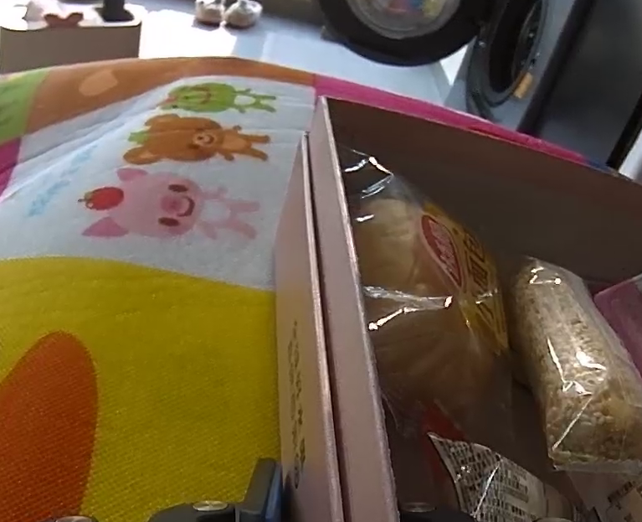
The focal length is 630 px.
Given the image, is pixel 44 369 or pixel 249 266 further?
pixel 249 266

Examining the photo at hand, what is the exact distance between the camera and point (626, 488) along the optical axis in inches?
5.71

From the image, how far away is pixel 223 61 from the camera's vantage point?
0.397 m

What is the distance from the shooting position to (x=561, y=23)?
3.626ft

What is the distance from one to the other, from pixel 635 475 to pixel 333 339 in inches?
3.74

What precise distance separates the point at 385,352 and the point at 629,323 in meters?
0.093

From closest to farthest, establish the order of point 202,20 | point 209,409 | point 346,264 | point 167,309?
point 346,264 → point 209,409 → point 167,309 → point 202,20

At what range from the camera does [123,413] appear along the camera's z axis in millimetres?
165

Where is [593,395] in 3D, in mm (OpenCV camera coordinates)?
(73, 34, 153)

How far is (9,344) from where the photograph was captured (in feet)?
0.577

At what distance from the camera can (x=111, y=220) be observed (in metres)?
0.234

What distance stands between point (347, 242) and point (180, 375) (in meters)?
0.076

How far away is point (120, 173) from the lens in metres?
0.266

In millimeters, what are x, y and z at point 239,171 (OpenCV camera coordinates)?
(-36, -41, 279)

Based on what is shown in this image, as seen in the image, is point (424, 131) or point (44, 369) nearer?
point (44, 369)

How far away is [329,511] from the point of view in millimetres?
101

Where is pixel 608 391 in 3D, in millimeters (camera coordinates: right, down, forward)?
(78, 34, 154)

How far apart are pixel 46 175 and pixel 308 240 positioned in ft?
0.620

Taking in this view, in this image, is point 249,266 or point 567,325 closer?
point 567,325

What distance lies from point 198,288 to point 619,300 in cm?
14.4

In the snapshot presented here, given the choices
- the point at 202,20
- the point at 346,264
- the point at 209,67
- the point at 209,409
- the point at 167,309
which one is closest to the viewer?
the point at 346,264

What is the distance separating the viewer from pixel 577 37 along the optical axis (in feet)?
3.523

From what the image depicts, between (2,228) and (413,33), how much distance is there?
5.156 feet
